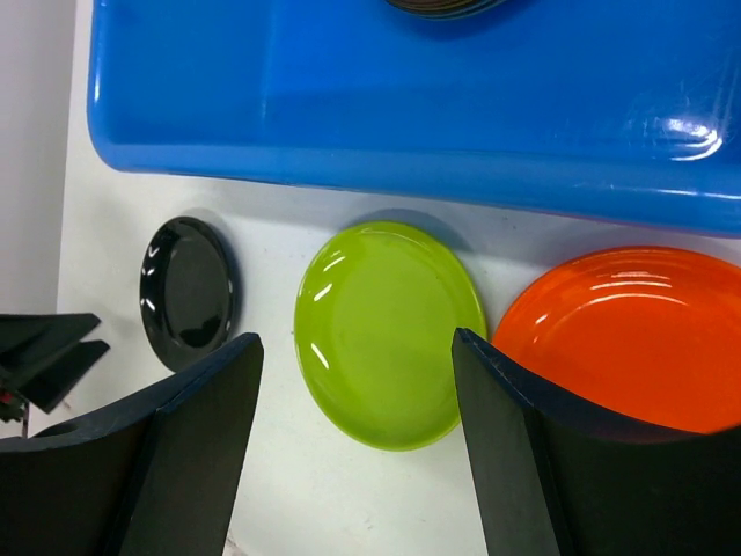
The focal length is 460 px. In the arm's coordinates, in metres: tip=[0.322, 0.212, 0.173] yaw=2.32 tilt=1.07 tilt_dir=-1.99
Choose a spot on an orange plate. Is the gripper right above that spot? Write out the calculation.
Orange plate: at (631, 336)
Where the gripper would land: (500, 326)
Offset right in the picture: about 0.063 m
Offset up in the picture: about -0.005 m
Picture right, in the arm's axes = (cos(yaw), sin(yaw)) = (cos(2.32), sin(2.32)) = (-0.681, 0.732)
Picture up, in the arm's axes = (-sin(yaw), cos(yaw)) = (-0.732, -0.681)
Move = offset right * picture right + offset up * picture up = 0.063 * (-0.681, 0.732) + (-0.005) * (-0.732, -0.681) = (-0.039, 0.050) m
New position = tip + move = (0.322, 0.212) + (-0.039, 0.050) = (0.283, 0.262) m
Length of the move = sqrt((-0.039)^2 + 0.050^2) = 0.063 m
Lined up (within 0.02 m)? 0.063 >= 0.02, so no
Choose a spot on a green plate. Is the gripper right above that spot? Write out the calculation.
Green plate: at (388, 330)
Where the gripper would land: (500, 326)
Offset right in the picture: about -0.083 m
Offset up in the picture: about -0.004 m
Picture right, in the arm's axes = (cos(yaw), sin(yaw)) = (cos(2.32), sin(2.32)) = (-0.681, 0.732)
Picture up, in the arm's axes = (-sin(yaw), cos(yaw)) = (-0.732, -0.681)
Move = offset right * picture right + offset up * picture up = -0.083 * (-0.681, 0.732) + (-0.004) * (-0.732, -0.681) = (0.059, -0.058) m
New position = tip + move = (0.322, 0.212) + (0.059, -0.058) = (0.381, 0.154) m
Length of the move = sqrt(0.059^2 + (-0.058)^2) = 0.083 m
Lined up (within 0.02 m)? 0.083 >= 0.02, so no
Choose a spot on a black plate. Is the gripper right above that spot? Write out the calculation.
Black plate: at (188, 290)
Where the gripper would land: (500, 326)
Offset right in the picture: about -0.308 m
Offset up in the picture: about 0.031 m
Picture right, in the arm's axes = (cos(yaw), sin(yaw)) = (cos(2.32), sin(2.32)) = (-0.681, 0.732)
Picture up, in the arm's axes = (-sin(yaw), cos(yaw)) = (-0.732, -0.681)
Move = offset right * picture right + offset up * picture up = -0.308 * (-0.681, 0.732) + 0.031 * (-0.732, -0.681) = (0.187, -0.247) m
New position = tip + move = (0.322, 0.212) + (0.187, -0.247) = (0.509, -0.035) m
Length of the move = sqrt(0.187^2 + (-0.247)^2) = 0.310 m
Lined up (within 0.02 m)? 0.310 >= 0.02, so no
